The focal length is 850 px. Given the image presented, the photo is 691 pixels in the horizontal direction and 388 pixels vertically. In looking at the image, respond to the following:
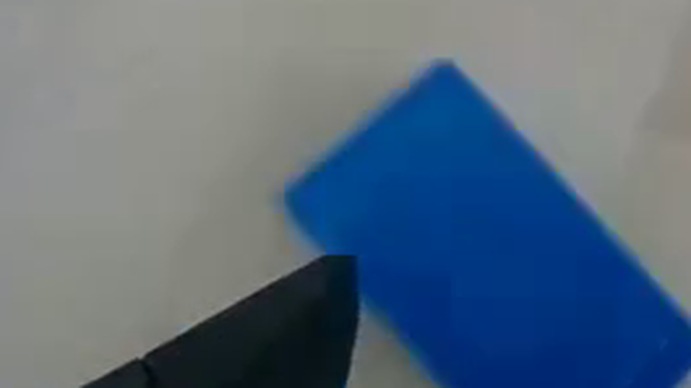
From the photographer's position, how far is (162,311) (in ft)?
0.46

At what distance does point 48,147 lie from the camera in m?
0.15

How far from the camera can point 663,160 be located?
14.6cm

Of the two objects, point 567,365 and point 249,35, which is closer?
point 567,365

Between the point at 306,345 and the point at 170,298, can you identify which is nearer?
the point at 306,345

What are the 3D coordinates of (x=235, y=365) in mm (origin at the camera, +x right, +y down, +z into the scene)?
(-9, 15, 78)

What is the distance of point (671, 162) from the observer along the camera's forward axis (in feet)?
0.48

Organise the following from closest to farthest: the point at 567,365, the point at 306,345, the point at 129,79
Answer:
the point at 306,345, the point at 567,365, the point at 129,79

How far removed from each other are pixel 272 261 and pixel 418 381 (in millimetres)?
31

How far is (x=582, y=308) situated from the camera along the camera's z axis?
0.416 ft

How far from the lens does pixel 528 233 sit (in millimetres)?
129

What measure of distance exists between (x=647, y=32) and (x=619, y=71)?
0.033ft

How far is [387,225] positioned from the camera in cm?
13.2

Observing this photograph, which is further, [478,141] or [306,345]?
[478,141]

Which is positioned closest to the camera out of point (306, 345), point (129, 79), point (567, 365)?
point (306, 345)

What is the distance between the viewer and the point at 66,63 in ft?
0.49

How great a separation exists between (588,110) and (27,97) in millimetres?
95

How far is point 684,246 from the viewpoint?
0.469 feet

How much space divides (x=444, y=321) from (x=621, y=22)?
2.65 inches

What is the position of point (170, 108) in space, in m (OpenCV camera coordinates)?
(-0.028, -0.015, 0.148)

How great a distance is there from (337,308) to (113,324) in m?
0.05

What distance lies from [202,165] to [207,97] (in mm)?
12

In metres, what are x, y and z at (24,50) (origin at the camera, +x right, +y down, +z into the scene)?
(-0.052, -0.024, 0.150)
